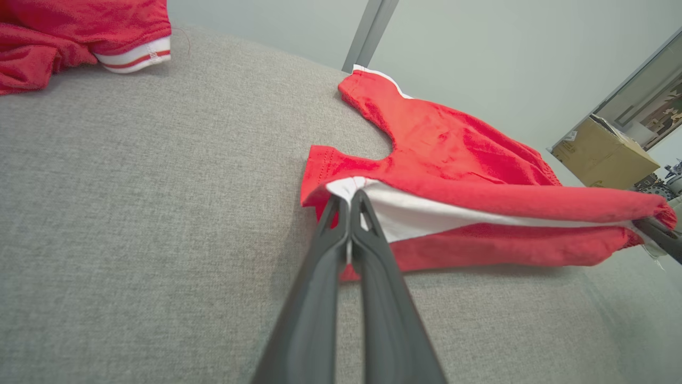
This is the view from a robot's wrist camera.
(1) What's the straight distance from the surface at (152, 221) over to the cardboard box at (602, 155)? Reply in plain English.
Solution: The segment joining the surface at (152, 221) and the cardboard box at (602, 155) has a length of 135.4 cm.
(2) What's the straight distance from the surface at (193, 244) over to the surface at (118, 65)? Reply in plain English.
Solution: The segment joining the surface at (193, 244) and the surface at (118, 65) has a length of 15.3 cm.
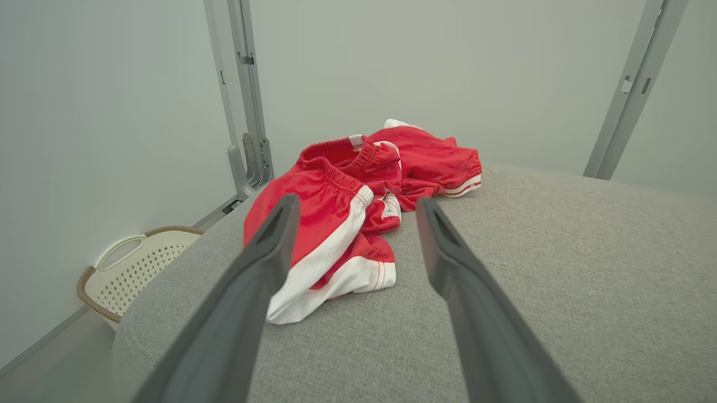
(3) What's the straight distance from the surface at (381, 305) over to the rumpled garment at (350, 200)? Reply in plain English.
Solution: The segment joining the surface at (381, 305) and the rumpled garment at (350, 200) has a length of 10.0 cm.
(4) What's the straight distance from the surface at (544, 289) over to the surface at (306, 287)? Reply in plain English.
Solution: The segment joining the surface at (544, 289) and the surface at (306, 287) has a length of 20.8 cm.
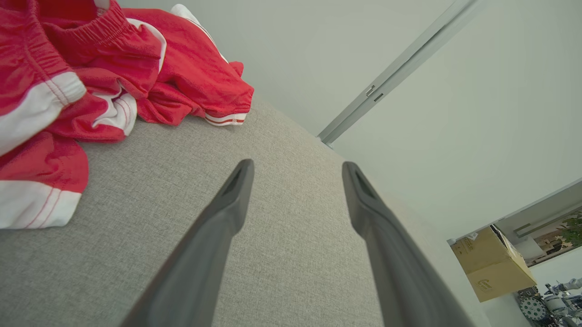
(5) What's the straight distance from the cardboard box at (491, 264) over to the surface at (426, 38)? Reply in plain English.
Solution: The segment joining the cardboard box at (491, 264) and the surface at (426, 38) has a length of 107.6 cm.
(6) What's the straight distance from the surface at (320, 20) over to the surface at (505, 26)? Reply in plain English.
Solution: The segment joining the surface at (320, 20) and the surface at (505, 26) has a length of 50.8 cm.
